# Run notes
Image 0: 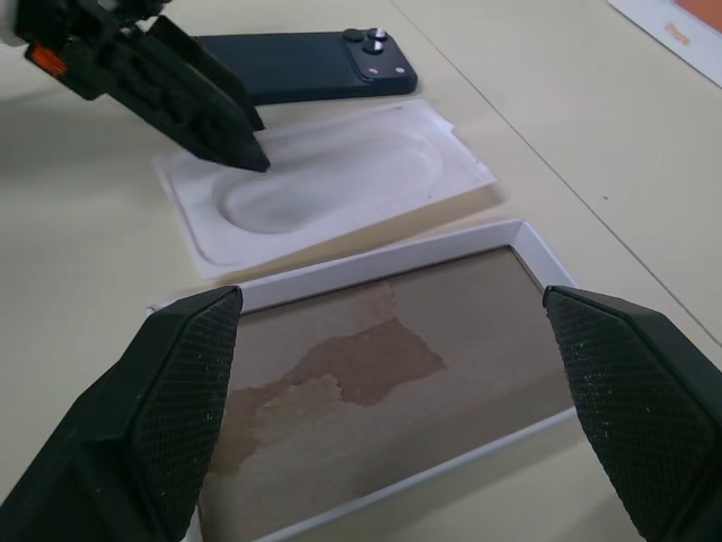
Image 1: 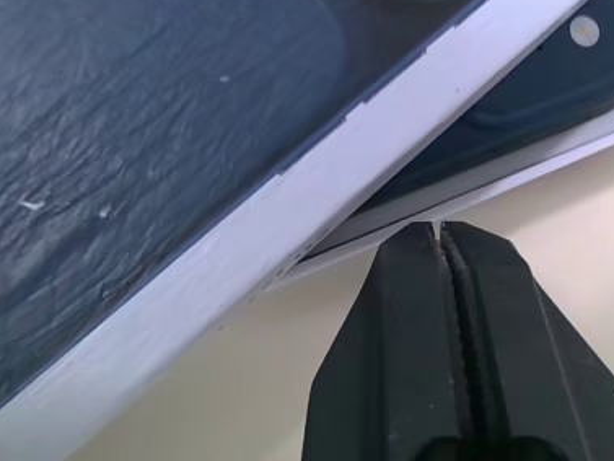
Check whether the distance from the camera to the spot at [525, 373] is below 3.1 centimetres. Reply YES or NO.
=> NO
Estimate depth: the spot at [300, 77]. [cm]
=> 8.4 centimetres, roughly.
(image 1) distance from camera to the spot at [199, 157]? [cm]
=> Roughly 8.2 centimetres from the viewpoint.
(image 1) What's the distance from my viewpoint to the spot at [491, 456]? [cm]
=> The camera is 6.0 centimetres from the spot at [491, 456].
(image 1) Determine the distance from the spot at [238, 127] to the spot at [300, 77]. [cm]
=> It comes to 1.1 centimetres.
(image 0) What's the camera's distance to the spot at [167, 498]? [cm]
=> Depth: 6.3 centimetres.
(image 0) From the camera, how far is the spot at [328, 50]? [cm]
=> I'd say 31.6 centimetres.
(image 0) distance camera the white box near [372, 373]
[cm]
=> Close to 18.6 centimetres.
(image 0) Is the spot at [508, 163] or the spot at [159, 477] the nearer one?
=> The spot at [159, 477] sits closer.
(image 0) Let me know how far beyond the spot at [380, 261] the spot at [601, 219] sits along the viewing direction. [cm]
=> The spot at [601, 219] is farther by 4.5 centimetres.
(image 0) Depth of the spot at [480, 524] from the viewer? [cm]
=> Maybe 15.0 centimetres.
